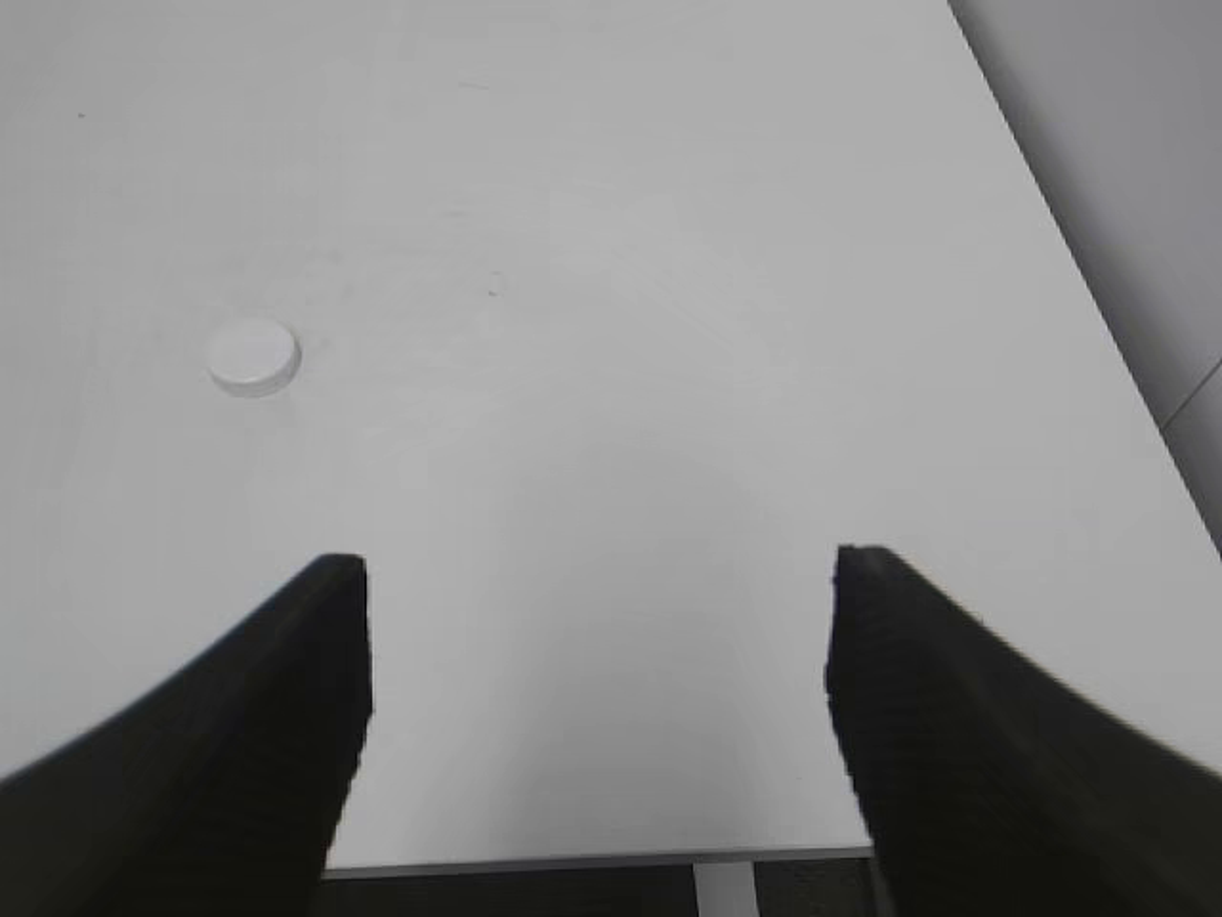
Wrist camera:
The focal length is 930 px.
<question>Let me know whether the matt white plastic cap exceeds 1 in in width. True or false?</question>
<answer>true</answer>
